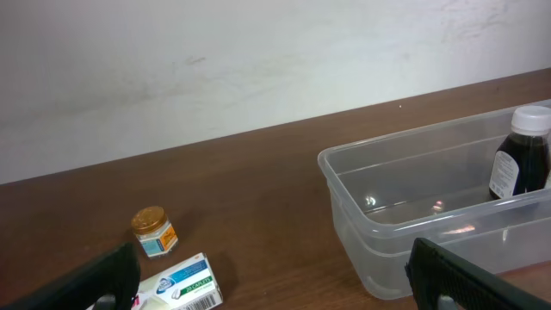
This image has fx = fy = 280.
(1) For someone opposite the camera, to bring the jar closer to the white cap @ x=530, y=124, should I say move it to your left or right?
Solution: left
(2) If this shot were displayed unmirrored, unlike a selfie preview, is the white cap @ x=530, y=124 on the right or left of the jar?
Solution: right
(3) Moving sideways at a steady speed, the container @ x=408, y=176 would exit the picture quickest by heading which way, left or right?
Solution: right
